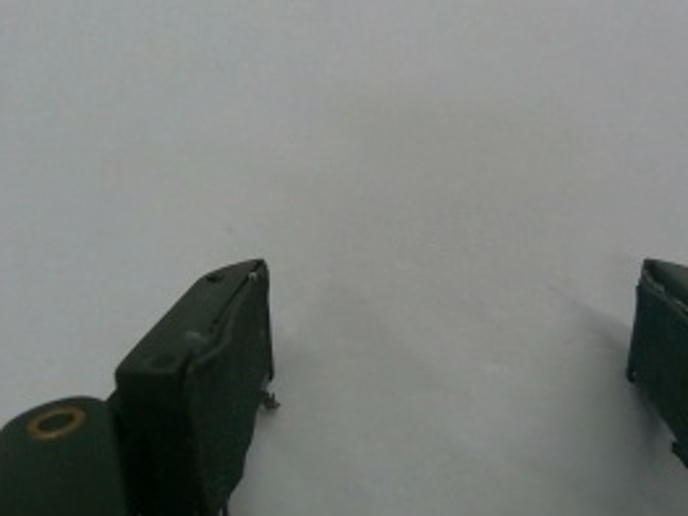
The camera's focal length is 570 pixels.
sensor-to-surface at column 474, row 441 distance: 4.0 inches
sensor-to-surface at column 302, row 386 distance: 3.9 inches
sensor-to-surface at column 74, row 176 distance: 5.5 inches
